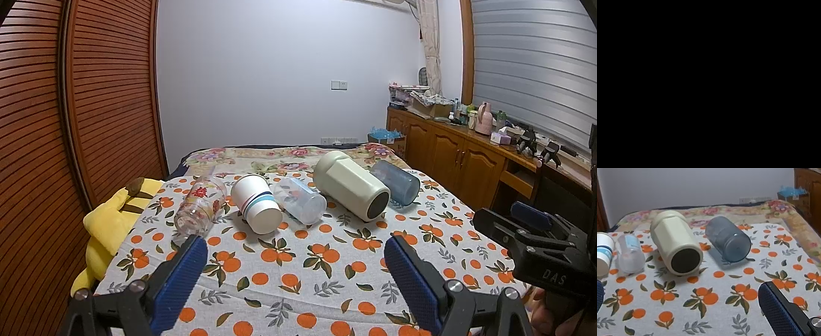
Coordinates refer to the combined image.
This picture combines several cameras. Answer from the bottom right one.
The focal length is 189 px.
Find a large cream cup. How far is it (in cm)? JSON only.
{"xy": [676, 243], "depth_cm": 32.4}
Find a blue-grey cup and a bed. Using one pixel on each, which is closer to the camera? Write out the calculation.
Blue-grey cup: pixel (727, 238), depth ≈ 34.7 cm
Bed: pixel (750, 214), depth ≈ 133.5 cm
Compare the depths: 34.7 < 133.5
Answer: blue-grey cup
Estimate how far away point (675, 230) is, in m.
0.36
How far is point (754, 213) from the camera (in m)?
1.34
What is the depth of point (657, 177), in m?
2.31
